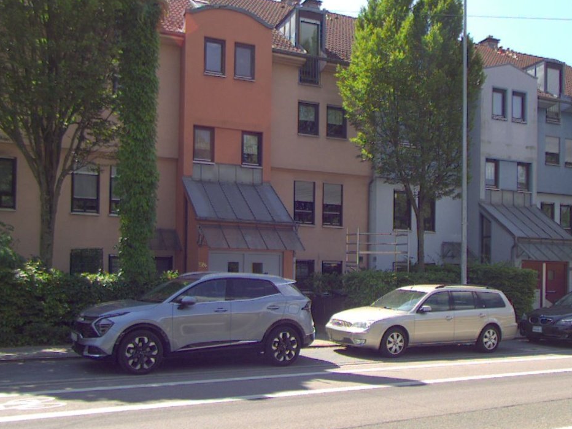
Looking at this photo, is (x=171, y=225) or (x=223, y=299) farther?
(x=171, y=225)

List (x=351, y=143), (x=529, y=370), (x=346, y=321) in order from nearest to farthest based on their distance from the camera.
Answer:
1. (x=529, y=370)
2. (x=346, y=321)
3. (x=351, y=143)

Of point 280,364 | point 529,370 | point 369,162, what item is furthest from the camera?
point 369,162

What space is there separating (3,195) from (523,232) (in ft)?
57.2

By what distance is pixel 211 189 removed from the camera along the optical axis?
1859 centimetres

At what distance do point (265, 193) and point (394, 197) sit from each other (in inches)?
414

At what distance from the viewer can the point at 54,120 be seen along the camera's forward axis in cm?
1392

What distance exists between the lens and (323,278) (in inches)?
763

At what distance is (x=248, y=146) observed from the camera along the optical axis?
2012 cm

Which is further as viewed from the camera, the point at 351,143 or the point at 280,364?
the point at 351,143

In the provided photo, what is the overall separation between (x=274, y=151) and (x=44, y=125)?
895cm

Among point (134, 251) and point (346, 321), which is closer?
point (346, 321)

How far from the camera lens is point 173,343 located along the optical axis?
10.0 meters

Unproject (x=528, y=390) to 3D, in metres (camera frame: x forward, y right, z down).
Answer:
(7.61, 3.11, 2.17)

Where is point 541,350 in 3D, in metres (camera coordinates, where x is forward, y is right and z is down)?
(13.29, 5.70, 2.92)

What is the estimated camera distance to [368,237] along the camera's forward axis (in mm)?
22656

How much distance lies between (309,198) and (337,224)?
143 cm

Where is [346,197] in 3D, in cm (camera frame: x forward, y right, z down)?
(2236, 223, -58)

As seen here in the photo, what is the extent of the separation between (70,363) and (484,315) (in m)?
9.00

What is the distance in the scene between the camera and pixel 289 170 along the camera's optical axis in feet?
70.6

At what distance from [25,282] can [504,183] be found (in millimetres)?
18514

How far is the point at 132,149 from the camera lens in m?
13.8

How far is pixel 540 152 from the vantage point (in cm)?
2605
